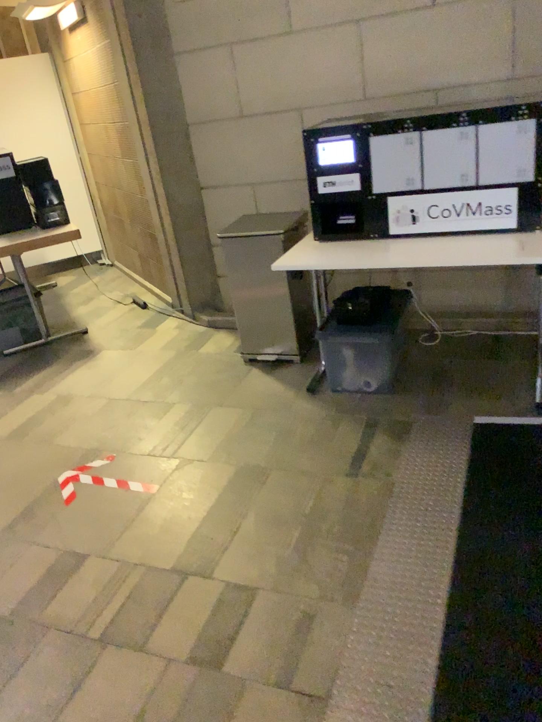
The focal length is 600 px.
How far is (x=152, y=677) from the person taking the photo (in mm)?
1685

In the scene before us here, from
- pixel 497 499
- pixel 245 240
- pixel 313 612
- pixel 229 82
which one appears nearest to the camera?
pixel 313 612

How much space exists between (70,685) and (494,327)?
271 cm

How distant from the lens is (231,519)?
225cm

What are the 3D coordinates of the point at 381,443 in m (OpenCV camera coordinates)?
(0.48, 0.38, 2.55)

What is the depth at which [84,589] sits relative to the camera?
2.02 meters

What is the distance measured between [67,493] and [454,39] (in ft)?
9.53

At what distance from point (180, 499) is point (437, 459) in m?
1.04

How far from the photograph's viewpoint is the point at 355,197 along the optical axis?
275cm

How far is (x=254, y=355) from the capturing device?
3.46m

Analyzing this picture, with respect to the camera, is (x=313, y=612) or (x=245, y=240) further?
(x=245, y=240)

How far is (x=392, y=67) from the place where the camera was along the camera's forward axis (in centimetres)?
322

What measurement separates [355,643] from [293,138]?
285 cm

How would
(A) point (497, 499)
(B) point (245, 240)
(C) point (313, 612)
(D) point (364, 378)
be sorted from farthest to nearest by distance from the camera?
(B) point (245, 240) > (D) point (364, 378) > (A) point (497, 499) > (C) point (313, 612)

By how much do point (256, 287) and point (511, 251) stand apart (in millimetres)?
1345

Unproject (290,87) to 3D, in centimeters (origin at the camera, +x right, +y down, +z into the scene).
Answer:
(12, -154, 346)

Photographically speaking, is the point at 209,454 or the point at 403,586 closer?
the point at 403,586

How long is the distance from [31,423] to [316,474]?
1642 mm

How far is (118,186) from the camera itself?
4.89 meters

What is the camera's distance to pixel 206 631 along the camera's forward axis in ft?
5.89

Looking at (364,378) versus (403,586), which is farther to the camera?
(364,378)

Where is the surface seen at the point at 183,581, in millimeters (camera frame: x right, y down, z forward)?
(-288, 762, 1995)

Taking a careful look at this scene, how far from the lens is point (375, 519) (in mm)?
2131
